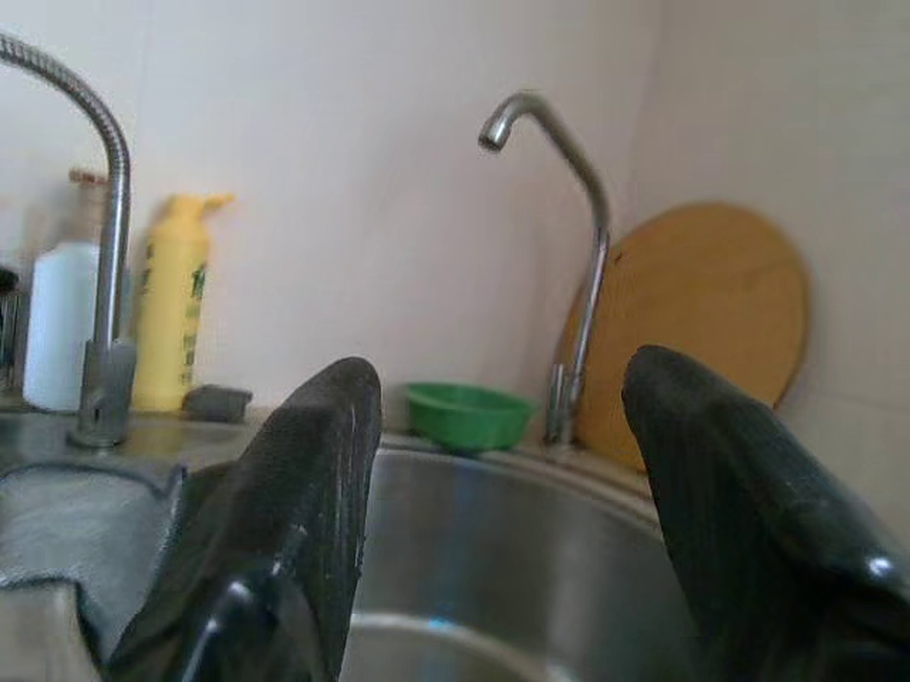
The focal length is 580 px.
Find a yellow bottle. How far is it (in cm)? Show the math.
Position in the image: (167, 320)
Endpoints: (146, 411), (195, 195)
Size in the image = √((195 - 146)² + (411 - 195)²) = 221 px
Physical size ≈ 19.7 cm
Depth = focal length × physical size / size in the image = 580 × 19.7 / 221 = 51.7 cm
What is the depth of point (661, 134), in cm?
74.9
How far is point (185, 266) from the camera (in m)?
0.512
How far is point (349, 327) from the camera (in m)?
0.619
